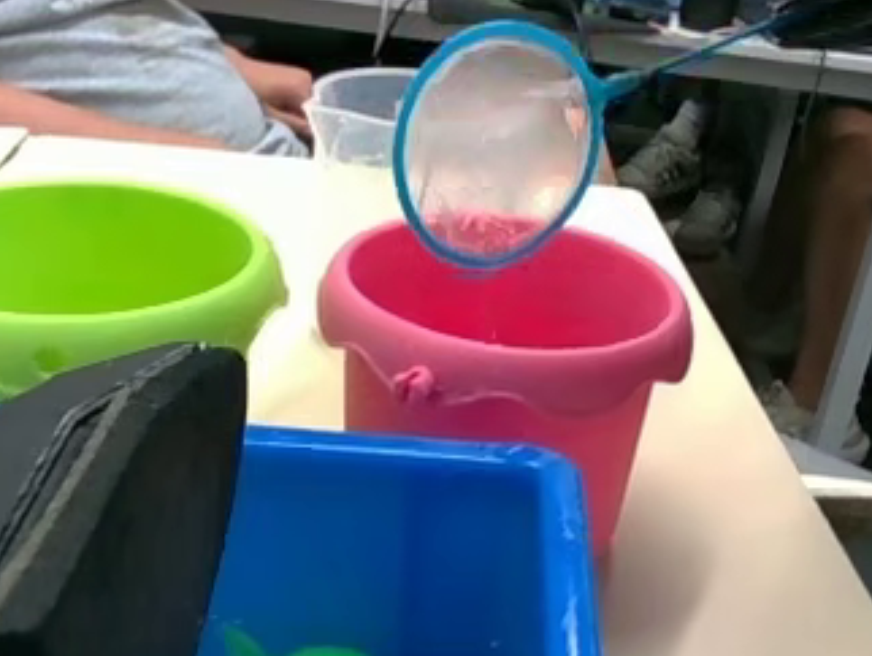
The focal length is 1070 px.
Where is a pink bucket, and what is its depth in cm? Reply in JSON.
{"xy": [521, 370], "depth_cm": 29.6}
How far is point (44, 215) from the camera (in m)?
0.358
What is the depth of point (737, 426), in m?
0.457
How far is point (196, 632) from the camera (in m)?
0.083
